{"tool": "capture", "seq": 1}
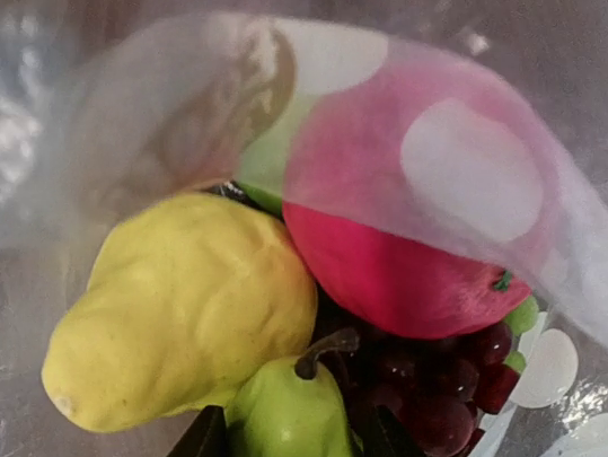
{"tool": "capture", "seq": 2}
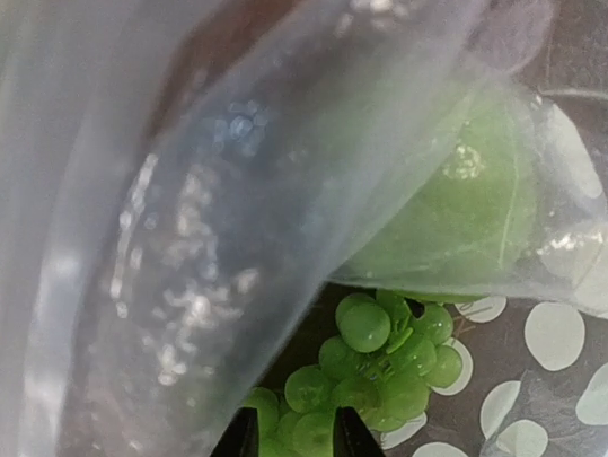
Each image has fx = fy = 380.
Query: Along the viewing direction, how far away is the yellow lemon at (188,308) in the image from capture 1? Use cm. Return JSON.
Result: {"result_cm": 9.6}
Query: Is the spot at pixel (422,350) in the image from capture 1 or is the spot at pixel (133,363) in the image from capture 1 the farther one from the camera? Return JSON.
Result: {"result": "spot at pixel (422,350) in the image from capture 1"}
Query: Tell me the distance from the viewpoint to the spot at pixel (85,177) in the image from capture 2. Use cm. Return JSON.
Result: {"result_cm": 13.5}
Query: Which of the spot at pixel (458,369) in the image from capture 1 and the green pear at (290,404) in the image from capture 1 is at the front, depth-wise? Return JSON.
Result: {"result": "green pear at (290,404) in the image from capture 1"}
